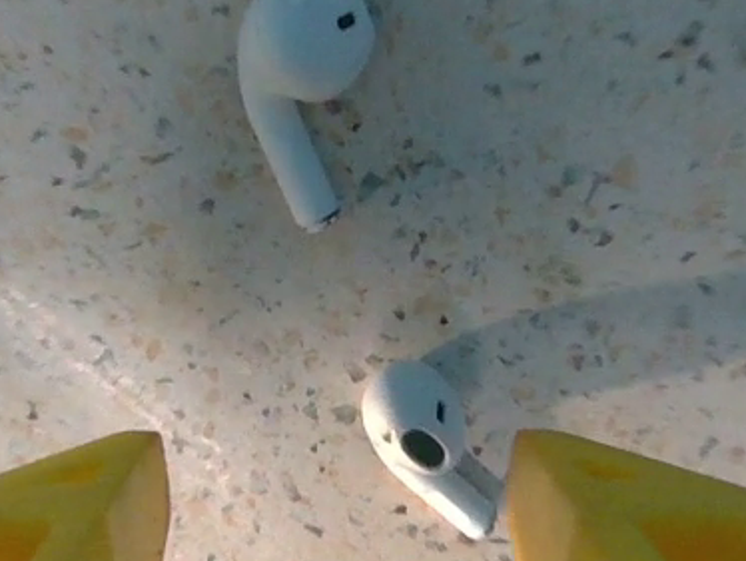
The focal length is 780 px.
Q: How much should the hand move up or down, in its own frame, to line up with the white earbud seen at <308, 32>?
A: Up by 5 centimeters.
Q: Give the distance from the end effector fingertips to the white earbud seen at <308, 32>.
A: Roughly 5 centimeters.
